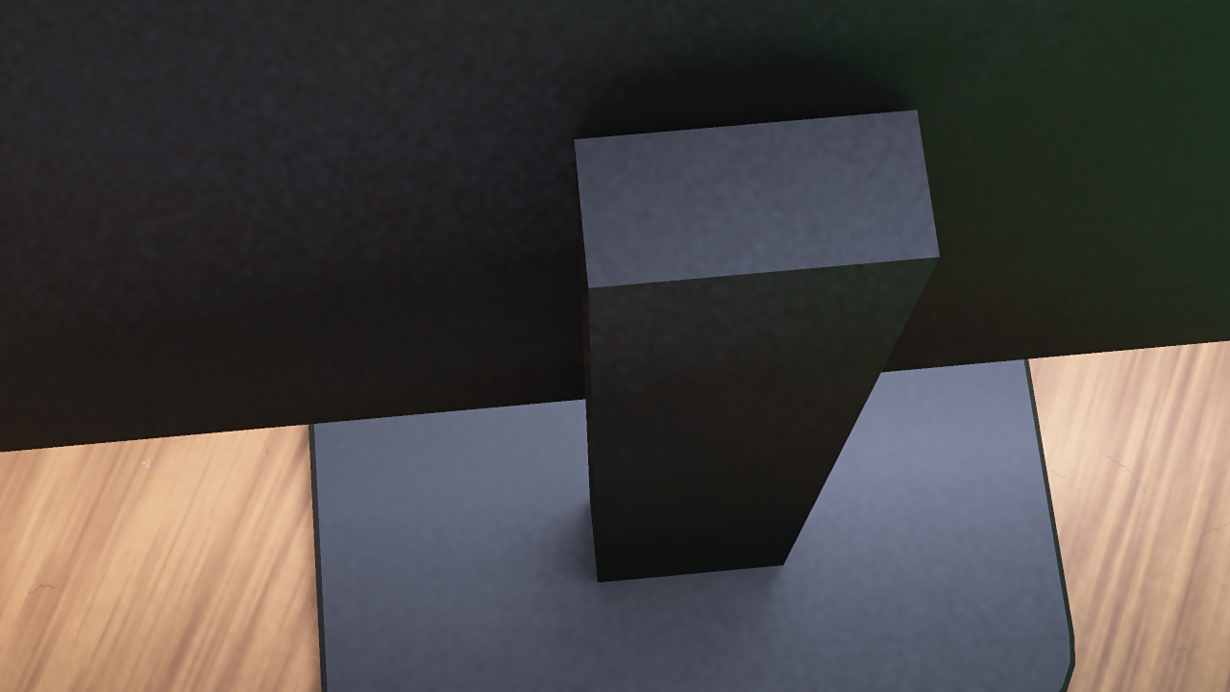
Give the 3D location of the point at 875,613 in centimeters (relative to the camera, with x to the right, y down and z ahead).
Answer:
(7.6, 7.8, 54.5)

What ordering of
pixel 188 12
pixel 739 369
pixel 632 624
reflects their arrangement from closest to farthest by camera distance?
pixel 188 12, pixel 739 369, pixel 632 624

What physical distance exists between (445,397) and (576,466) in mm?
125

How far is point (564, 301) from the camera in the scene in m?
0.378

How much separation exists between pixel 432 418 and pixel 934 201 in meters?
0.251

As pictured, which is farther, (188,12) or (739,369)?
(739,369)

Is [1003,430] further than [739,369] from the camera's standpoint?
Yes

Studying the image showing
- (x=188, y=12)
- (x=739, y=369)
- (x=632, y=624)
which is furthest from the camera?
(x=632, y=624)

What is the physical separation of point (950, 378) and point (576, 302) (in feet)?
0.712

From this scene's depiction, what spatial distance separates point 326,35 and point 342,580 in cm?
31.3

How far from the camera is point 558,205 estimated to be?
327mm

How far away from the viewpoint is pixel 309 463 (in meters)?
0.568

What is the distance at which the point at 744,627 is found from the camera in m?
0.544

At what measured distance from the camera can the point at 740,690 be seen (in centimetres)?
53.8

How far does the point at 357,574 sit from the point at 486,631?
0.137ft

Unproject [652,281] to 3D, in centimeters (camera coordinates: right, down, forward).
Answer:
(0.6, -1.0, 28.9)

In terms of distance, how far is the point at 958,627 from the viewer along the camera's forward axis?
544 mm

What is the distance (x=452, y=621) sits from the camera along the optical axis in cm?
54.4

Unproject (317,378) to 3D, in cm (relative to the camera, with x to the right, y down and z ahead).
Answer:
(-6.6, 0.7, 41.3)

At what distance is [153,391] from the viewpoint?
411 mm

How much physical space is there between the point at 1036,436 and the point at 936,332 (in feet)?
0.488

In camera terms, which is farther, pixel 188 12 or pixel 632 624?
pixel 632 624

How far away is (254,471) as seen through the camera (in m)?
0.567
